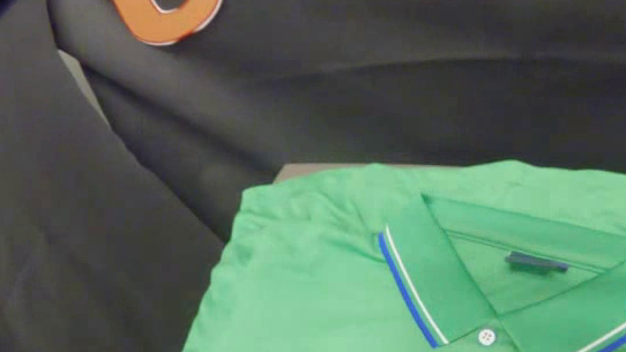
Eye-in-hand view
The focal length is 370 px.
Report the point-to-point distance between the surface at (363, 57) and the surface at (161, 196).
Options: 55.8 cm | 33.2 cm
55.8 cm
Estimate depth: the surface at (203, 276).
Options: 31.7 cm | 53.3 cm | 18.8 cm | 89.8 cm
89.8 cm
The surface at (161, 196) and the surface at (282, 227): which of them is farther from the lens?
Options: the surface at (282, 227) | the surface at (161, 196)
the surface at (161, 196)
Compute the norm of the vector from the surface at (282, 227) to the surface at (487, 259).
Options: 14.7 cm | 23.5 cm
14.7 cm
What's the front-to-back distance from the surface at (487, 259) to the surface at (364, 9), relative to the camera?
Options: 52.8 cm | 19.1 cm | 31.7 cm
31.7 cm
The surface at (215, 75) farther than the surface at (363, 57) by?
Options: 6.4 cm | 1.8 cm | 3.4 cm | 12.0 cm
12.0 cm
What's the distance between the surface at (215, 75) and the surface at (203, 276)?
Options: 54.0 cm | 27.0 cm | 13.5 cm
54.0 cm
